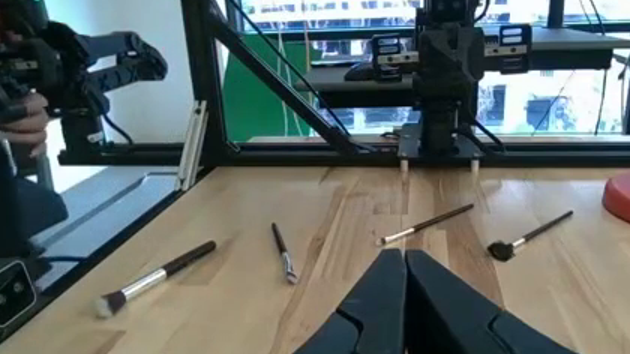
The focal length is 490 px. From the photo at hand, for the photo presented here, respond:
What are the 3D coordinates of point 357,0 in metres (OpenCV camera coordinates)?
(0.318, -1.273, 3.520)

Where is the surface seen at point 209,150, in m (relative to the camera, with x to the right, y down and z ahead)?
(-0.166, -0.042, 0.801)

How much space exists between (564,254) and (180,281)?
37.9cm

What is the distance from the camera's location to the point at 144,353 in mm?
382

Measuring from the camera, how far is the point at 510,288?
16.45 inches

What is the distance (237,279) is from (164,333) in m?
0.09

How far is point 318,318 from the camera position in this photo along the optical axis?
0.40 metres

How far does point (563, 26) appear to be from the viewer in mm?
1484

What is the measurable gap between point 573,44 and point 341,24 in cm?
268.2

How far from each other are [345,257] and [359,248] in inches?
0.89

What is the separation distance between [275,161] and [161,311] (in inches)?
15.52

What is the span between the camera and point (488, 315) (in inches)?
2.81

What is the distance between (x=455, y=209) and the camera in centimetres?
58.4

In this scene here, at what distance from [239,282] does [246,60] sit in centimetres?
38.4

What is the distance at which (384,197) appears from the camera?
0.64 meters

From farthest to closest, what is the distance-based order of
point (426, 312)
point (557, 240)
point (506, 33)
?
1. point (506, 33)
2. point (557, 240)
3. point (426, 312)

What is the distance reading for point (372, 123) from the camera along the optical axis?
1.08 meters

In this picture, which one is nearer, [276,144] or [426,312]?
[426,312]

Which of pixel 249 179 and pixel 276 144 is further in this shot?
pixel 276 144

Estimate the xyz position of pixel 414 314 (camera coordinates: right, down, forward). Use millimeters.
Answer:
(18, 25, 87)

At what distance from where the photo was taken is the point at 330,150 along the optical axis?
2.598ft

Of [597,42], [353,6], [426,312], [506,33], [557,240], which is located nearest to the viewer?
[426,312]

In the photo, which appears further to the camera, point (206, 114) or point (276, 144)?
point (276, 144)
